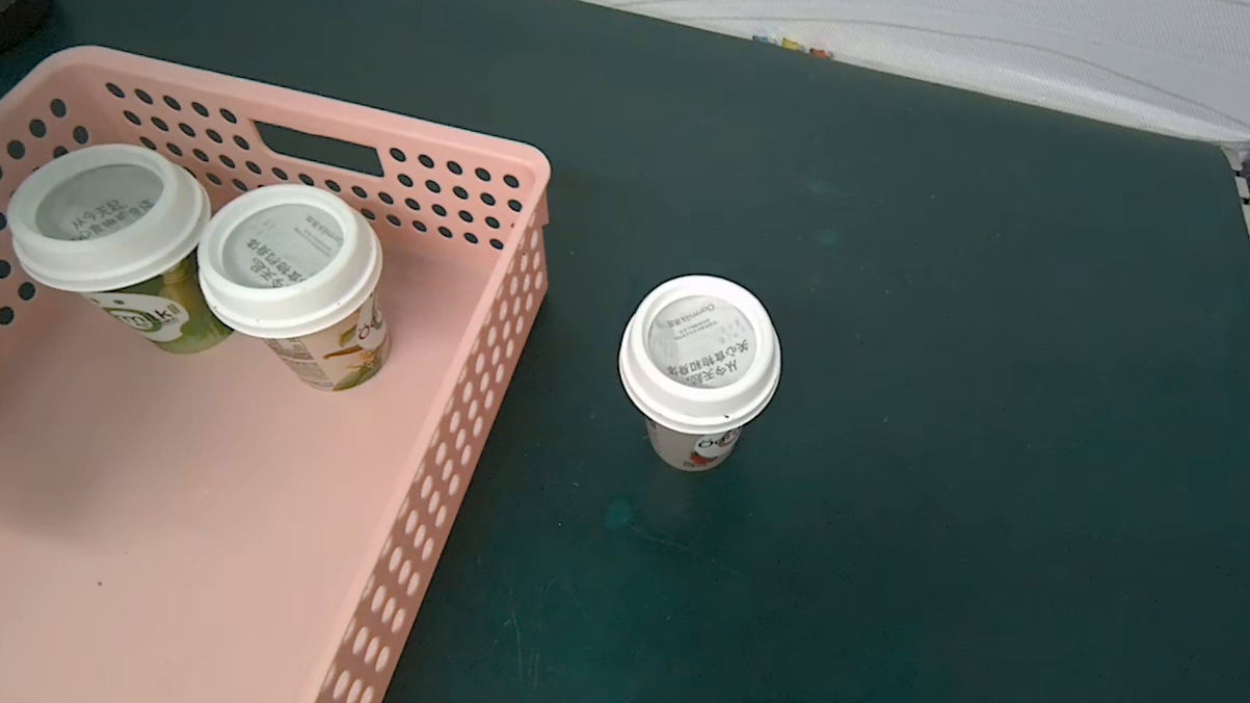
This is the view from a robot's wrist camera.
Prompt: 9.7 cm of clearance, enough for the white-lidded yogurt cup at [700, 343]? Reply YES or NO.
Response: YES

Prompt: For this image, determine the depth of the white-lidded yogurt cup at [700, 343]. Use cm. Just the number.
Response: 32.2

